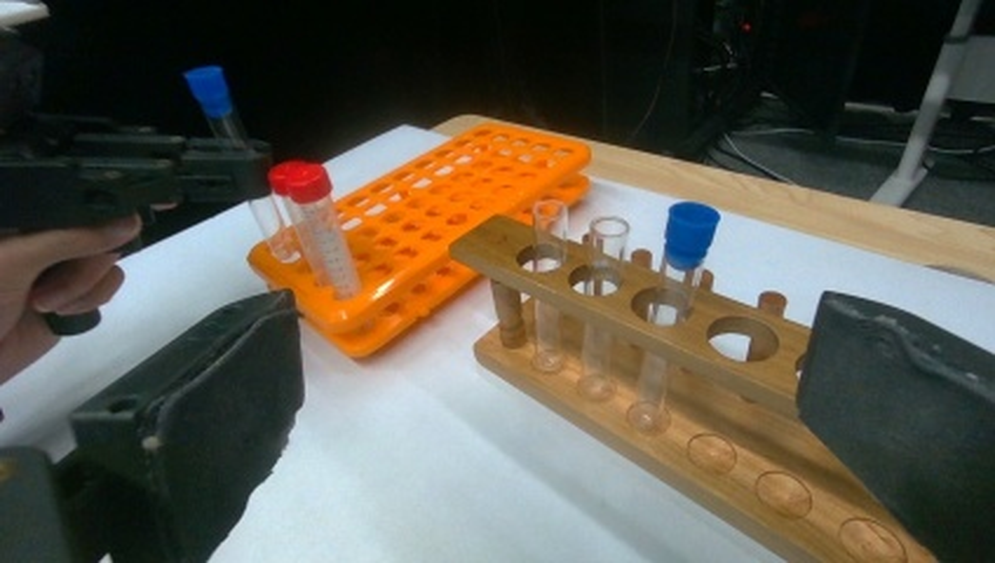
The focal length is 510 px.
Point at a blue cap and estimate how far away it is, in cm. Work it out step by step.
Position in the image: (693, 219)
Edges: (685, 269), (696, 202)
Span in pixels = sqrt((696 - 685)^2 + (269 - 202)^2) = 68 px
Actual span ≈ 2.3 cm
Distance from the camera = focal length * actual span / span in pixels = 510 * 2.3 / 68 = 17.2 cm
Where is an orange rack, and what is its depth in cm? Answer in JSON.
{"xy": [498, 167], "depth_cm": 39.6}
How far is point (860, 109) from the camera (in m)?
1.847
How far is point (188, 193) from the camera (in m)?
0.252
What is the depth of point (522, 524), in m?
0.222
